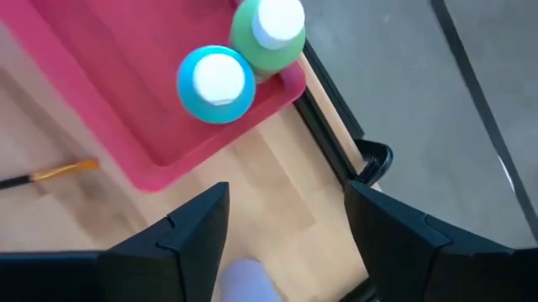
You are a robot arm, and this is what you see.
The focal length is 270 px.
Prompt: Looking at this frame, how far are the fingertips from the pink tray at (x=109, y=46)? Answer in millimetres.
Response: Distance is 275 mm.

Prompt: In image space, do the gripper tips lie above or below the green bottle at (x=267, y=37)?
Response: The gripper tips appear below the green bottle at (x=267, y=37) in the photo.

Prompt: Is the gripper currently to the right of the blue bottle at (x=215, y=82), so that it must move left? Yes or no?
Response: Yes.

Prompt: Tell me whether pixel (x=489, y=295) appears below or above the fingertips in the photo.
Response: Pixel (x=489, y=295) appears below the fingertips in the photo.

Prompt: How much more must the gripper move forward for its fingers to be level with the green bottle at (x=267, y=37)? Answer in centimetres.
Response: That'd be 7.5 cm.

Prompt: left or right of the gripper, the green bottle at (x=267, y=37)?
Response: My answer: left.

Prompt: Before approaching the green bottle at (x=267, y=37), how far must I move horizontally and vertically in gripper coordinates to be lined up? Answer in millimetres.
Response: You'd move 11 mm to the left and 61 mm up.

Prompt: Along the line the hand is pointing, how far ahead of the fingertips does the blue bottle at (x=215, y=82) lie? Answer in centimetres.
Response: 5.6 cm ahead.

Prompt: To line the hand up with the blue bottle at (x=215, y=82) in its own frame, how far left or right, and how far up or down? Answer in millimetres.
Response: In gripper coordinates, pointing the fingers straight at the blue bottle at (x=215, y=82) calls for a shift of 39 mm to the left and 37 mm up.

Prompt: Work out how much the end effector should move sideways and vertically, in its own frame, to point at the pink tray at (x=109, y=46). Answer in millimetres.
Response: Aligning the claw with the pink tray at (x=109, y=46) in the gripper's own frame takes 175 mm to the left and 56 mm up.

